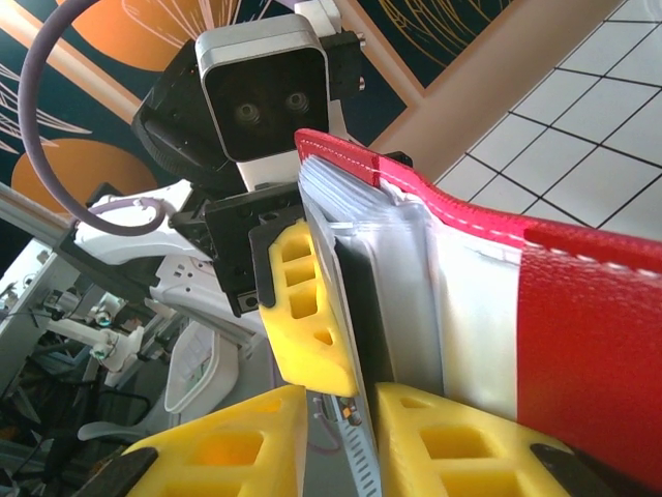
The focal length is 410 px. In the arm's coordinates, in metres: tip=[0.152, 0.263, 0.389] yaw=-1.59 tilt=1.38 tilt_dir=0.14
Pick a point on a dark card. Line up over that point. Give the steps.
Dark card: at (364, 311)
Where the gripper would land: below the image
Offset right in the image ≈ 0.016 m
Offset up in the image ≈ 0.012 m
Image right, in the arm's axes = (cos(yaw), sin(yaw)) = (cos(-1.59), sin(-1.59)) = (-0.019, -1.000)
Image up, in the arm's axes = (-sin(yaw), cos(yaw)) = (1.000, -0.019)
Move = offset right · image right + offset up · image up = 0.016 · (-0.019, -1.000) + 0.012 · (1.000, -0.019) = (0.012, -0.016) m
Target = tip + move = (0.152, 0.263) + (0.012, -0.016) = (0.164, 0.247) m
Distance to move = √(0.012² + (-0.016)²) = 0.02000 m
Already lined up (within 0.02 m)? 0.02000 ≥ 0.02, so no
